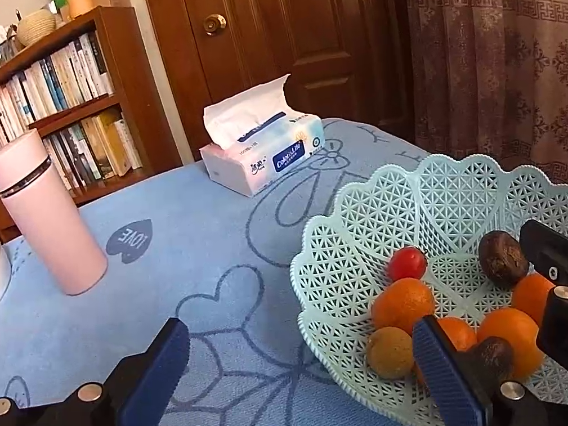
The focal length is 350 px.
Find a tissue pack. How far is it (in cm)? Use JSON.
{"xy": [262, 155], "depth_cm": 36.6}
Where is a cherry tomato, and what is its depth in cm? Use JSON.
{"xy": [407, 263], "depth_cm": 22.4}
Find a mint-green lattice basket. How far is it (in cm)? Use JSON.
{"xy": [417, 189], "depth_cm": 26.3}
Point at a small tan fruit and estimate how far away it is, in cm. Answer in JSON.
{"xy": [389, 352], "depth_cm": 16.4}
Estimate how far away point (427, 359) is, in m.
0.10
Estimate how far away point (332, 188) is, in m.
0.35
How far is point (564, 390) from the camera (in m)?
0.12
